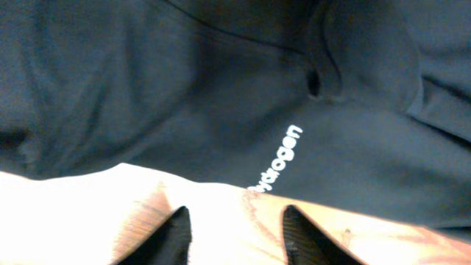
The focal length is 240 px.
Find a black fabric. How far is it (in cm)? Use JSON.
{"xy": [167, 85], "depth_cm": 15.2}
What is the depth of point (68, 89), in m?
0.144
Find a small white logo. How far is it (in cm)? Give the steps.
Pixel: (285, 154)
Opposite edges: (257, 191), (300, 128)
Apparent size = √((300 − 257)² + (191 − 128)²) = 76 px
Actual size ≈ 6.1 cm
Depth = focal length × actual size ÷ apparent size = 240 × 6.1 ÷ 76 = 19.3 cm
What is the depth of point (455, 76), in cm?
17.4
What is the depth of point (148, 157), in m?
0.169
